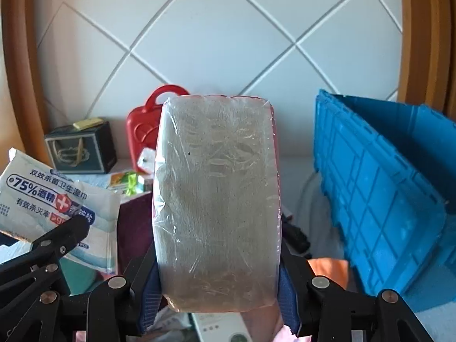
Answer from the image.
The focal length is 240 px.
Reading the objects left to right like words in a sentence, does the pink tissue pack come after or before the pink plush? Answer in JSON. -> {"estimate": "before"}
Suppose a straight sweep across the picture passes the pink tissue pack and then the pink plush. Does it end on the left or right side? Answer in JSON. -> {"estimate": "right"}
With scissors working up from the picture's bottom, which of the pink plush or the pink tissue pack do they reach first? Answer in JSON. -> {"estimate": "the pink plush"}
